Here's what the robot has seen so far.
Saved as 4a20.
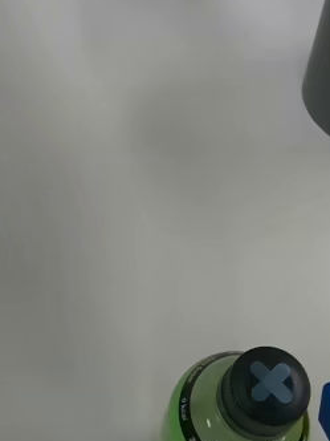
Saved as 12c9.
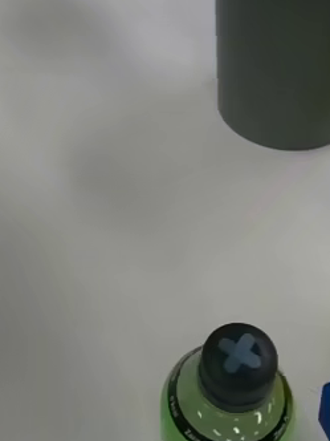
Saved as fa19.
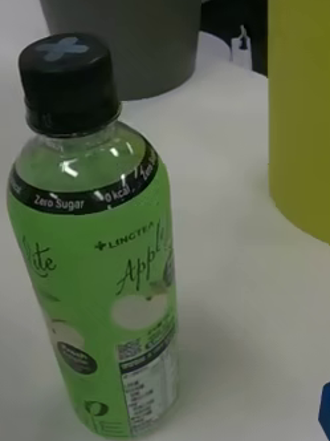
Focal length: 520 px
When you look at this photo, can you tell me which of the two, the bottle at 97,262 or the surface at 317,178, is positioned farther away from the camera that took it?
The surface at 317,178.
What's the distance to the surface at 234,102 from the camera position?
About 0.548 m.
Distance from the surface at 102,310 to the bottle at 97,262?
About 0.026 m.
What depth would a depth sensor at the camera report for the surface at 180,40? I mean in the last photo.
About 0.542 m.
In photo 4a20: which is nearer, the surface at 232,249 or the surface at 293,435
The surface at 293,435.
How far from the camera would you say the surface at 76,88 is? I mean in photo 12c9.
About 0.648 m.
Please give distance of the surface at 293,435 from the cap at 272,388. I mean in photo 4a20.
About 0.039 m.
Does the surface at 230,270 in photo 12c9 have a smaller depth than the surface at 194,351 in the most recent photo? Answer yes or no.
No.
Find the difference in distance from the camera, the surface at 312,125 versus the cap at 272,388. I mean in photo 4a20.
About 0.368 m.
